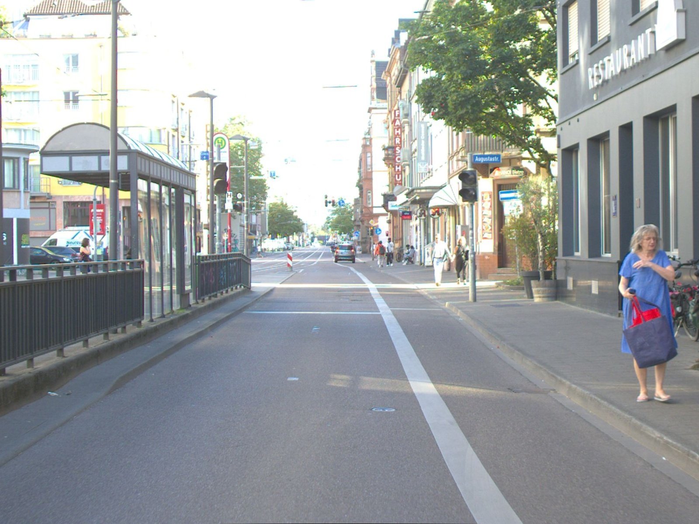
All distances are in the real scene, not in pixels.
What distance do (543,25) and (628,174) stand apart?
16627 millimetres

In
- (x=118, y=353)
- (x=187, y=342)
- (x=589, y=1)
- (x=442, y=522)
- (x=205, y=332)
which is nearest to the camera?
(x=442, y=522)

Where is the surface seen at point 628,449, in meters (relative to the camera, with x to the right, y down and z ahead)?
(2.14, 1.44, 11.55)

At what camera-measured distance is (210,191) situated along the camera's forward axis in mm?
29191

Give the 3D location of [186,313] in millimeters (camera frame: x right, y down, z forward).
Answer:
(-2741, 863, 25102)

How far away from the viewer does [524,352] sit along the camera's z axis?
2074cm

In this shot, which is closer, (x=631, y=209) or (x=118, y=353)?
(x=118, y=353)

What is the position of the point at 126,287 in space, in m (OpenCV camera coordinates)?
(-2.75, 0.32, 18.41)

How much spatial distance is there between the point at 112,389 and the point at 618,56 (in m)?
15.3

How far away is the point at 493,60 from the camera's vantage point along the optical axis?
4224 centimetres

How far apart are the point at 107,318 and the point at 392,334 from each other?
7720 mm

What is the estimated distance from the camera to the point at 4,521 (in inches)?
329

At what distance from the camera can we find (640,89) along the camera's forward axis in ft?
83.9

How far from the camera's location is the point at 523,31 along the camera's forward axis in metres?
42.6

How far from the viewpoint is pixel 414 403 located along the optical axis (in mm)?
14319

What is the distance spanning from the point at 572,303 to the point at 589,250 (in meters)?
2.17

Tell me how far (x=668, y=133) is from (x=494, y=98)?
18.5 metres

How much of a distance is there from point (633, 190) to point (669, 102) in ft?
10.5

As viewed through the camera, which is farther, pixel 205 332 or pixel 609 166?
pixel 609 166

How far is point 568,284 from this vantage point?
33.6 m

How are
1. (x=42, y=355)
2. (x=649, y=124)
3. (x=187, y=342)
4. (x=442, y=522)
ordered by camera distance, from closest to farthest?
1. (x=442, y=522)
2. (x=42, y=355)
3. (x=187, y=342)
4. (x=649, y=124)

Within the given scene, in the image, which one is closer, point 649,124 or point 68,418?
point 68,418

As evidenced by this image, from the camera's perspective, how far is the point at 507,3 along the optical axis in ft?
146
